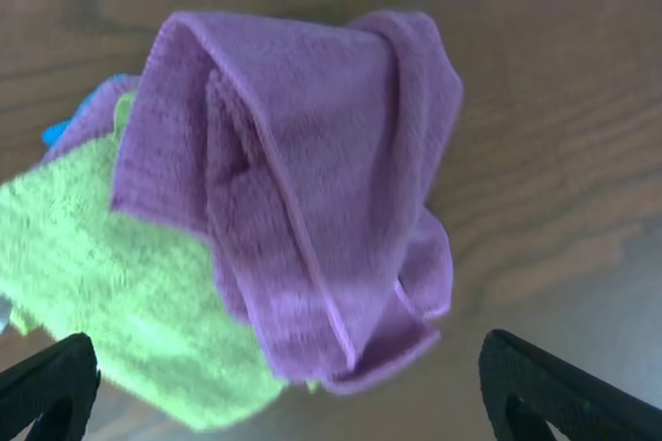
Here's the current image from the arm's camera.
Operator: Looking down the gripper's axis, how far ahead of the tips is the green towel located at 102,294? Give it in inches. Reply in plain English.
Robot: Moving straight along its axis, the tool tip reaches the level of the green towel located at 102,294 after 2.9 inches.
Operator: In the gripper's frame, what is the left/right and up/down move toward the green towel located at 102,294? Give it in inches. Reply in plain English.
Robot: The in-plane displacement from the gripper axis to the green towel located at 102,294 amounts to 3.1 inches to the left and 1.3 inches down.
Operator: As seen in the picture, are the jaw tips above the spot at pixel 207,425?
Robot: Yes.
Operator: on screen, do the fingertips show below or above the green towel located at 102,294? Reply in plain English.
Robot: In the photo, the fingertips are below the green towel located at 102,294.
